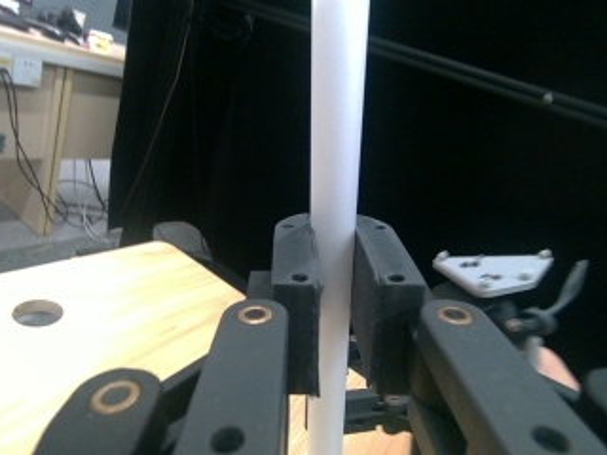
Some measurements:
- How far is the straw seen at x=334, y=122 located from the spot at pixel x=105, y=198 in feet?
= 6.4
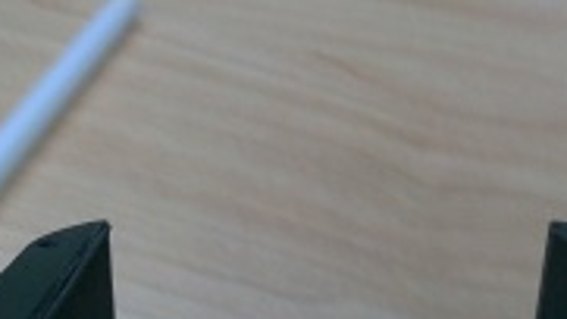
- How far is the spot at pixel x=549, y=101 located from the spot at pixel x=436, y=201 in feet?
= 0.2
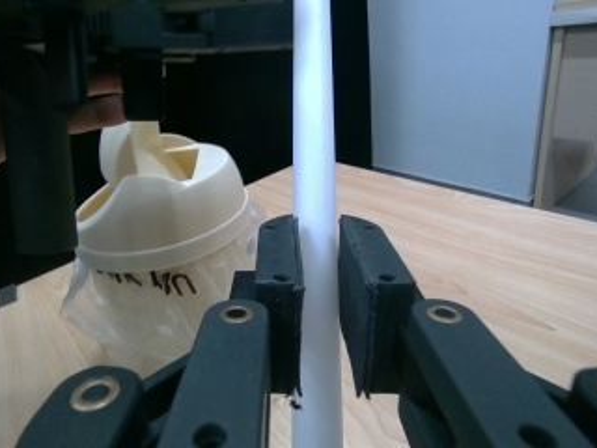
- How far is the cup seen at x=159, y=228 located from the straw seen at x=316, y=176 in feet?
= 0.6
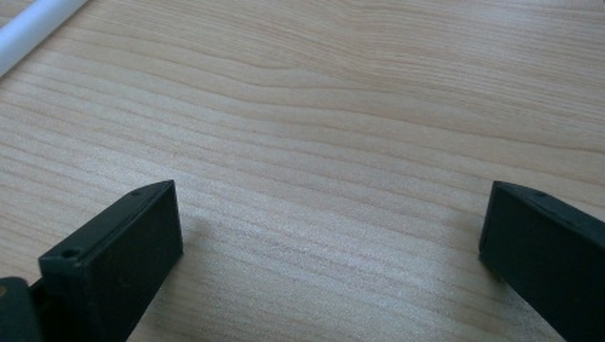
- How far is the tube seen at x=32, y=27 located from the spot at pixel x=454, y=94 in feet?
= 0.6
